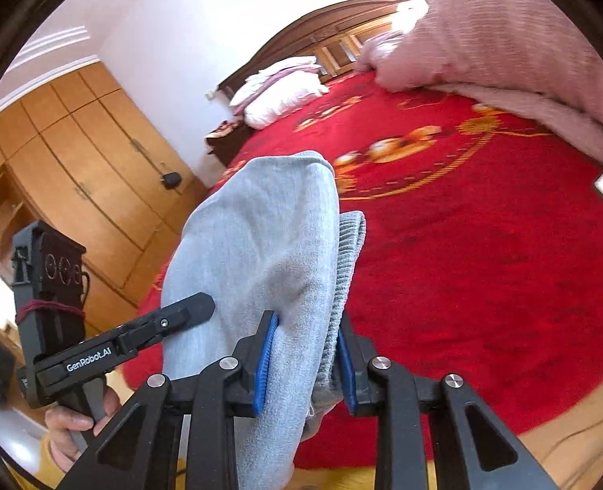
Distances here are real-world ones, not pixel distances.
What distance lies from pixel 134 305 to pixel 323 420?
2.00 m

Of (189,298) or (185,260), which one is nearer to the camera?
(189,298)

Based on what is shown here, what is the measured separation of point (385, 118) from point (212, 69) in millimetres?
2161

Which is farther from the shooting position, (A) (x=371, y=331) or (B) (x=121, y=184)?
(B) (x=121, y=184)

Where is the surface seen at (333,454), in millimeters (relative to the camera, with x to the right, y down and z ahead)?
(24, 163, 137)

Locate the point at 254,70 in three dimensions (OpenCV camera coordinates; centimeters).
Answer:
(-42.4, -155.7, 173.6)

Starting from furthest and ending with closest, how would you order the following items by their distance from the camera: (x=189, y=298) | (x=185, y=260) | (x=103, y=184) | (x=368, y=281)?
1. (x=103, y=184)
2. (x=368, y=281)
3. (x=185, y=260)
4. (x=189, y=298)

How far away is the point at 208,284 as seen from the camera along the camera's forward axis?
0.16 m

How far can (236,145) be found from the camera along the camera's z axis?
1880 mm

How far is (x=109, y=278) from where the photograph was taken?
1438 mm

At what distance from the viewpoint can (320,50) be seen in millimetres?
1517

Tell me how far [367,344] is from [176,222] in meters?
2.47

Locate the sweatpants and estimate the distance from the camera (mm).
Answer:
[262,241], 148 mm

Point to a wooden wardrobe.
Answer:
(88,167)

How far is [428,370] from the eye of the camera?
147mm

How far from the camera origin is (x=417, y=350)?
16.3 centimetres

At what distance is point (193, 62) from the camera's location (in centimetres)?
172.4

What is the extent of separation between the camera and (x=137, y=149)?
6.314ft

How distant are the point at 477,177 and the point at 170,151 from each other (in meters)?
2.86

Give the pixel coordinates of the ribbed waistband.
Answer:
[347,262]
